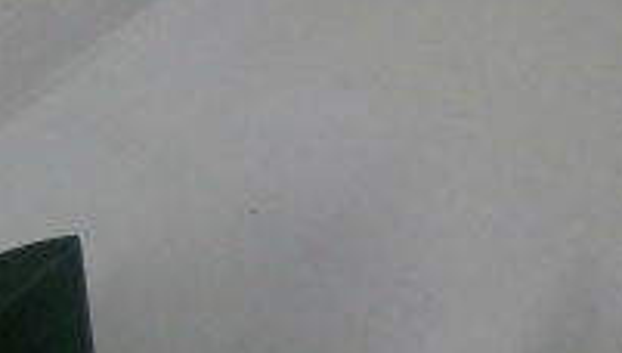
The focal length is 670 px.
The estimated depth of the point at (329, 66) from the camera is 7.6 inches.
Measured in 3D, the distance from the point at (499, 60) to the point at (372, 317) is 3.8 inches.
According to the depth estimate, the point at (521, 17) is 8.4 inches from the camera.
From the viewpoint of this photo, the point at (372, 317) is 5.6 inches away.
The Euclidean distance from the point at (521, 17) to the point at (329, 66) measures 2.7 inches.
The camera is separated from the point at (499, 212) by 6.4 inches.
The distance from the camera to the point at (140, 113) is 7.1 inches.
